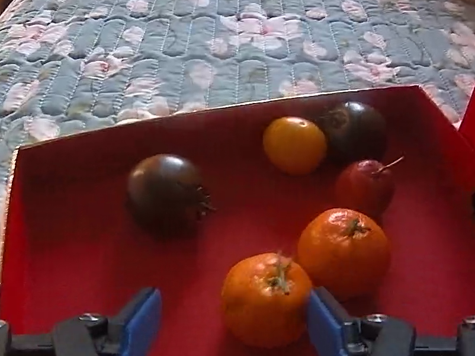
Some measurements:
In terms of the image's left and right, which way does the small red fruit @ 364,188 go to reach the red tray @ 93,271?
left
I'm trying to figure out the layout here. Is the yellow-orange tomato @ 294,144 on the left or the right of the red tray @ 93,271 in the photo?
right
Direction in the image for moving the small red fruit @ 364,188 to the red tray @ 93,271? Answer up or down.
down
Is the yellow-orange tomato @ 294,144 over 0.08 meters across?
no
